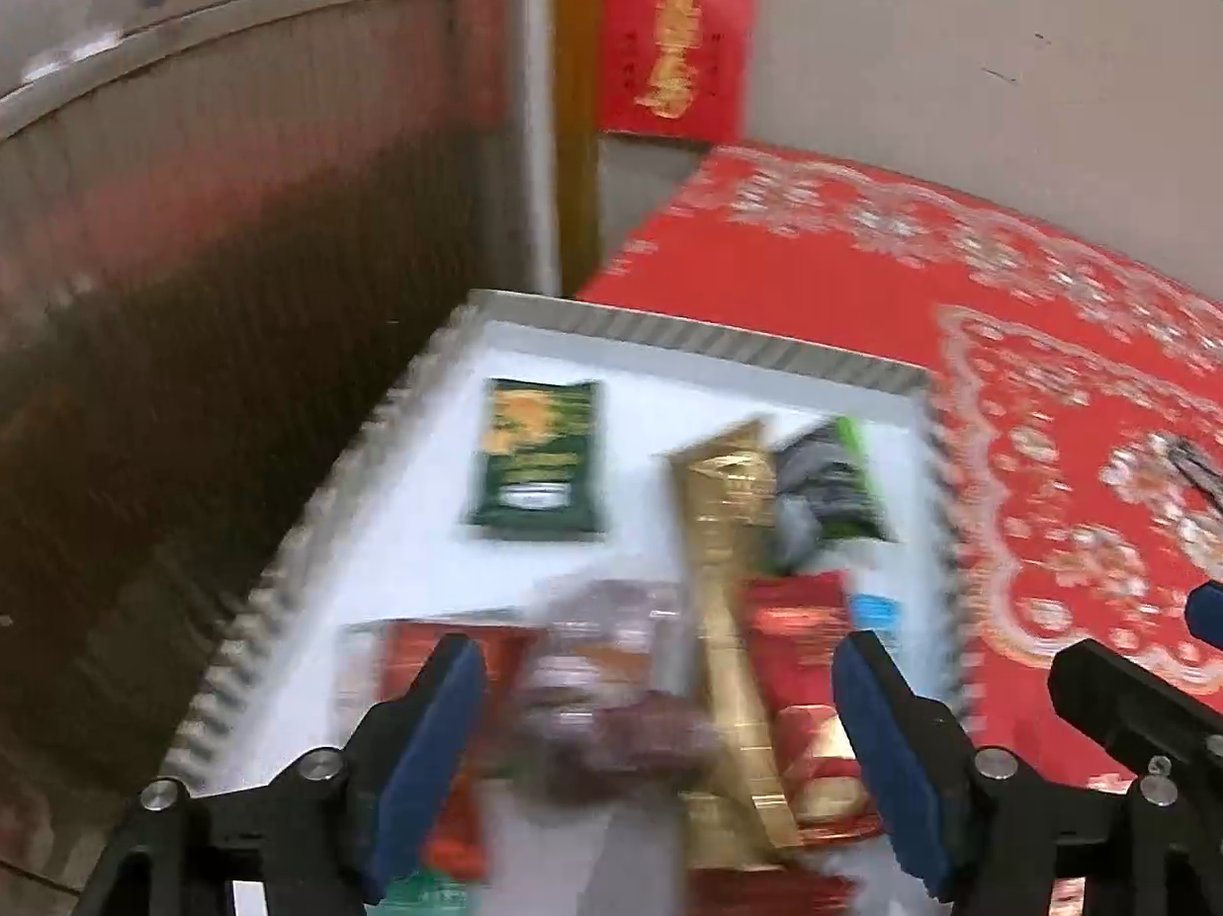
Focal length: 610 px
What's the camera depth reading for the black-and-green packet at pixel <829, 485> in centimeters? 21.3 cm
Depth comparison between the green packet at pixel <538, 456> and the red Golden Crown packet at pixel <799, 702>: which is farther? The green packet
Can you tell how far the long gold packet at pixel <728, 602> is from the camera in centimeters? 17.9 cm
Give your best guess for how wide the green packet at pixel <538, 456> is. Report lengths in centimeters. 5.0 cm
